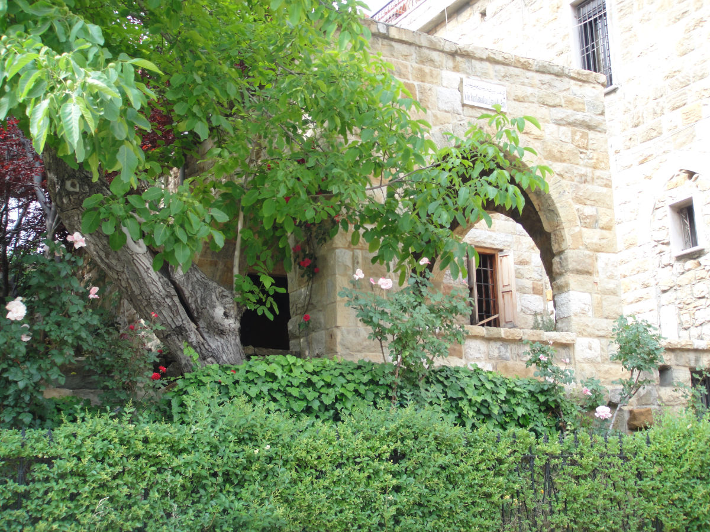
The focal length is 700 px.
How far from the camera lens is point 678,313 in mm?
9891

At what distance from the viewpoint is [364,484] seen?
3.69 metres

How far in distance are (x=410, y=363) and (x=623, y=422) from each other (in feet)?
8.86

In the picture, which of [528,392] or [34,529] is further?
[528,392]

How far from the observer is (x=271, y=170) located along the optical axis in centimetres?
510

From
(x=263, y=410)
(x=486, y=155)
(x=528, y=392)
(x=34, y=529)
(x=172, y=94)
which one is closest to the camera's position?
(x=34, y=529)

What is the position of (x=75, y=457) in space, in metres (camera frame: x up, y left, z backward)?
(-0.84, 1.22, -3.05)

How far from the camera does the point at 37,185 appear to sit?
621 centimetres

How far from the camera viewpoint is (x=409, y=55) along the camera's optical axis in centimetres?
667

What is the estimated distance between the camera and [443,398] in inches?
203

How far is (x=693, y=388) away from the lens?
6.46 metres

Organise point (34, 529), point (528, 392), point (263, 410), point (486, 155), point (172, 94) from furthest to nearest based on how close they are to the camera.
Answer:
point (486, 155) → point (528, 392) → point (172, 94) → point (263, 410) → point (34, 529)

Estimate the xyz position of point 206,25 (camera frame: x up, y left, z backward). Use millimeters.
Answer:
(1627, 1000, -4723)

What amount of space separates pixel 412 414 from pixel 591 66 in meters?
9.27

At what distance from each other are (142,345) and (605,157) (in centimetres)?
517

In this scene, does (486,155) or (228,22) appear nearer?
(228,22)

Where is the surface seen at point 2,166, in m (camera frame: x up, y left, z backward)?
(0.87, 3.11, -6.17)

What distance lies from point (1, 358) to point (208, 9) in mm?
2841

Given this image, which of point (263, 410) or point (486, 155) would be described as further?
point (486, 155)

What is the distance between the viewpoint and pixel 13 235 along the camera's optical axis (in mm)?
6617

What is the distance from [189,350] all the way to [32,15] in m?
2.45

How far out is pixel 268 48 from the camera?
16.7 feet

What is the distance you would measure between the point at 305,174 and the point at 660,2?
26.5 ft
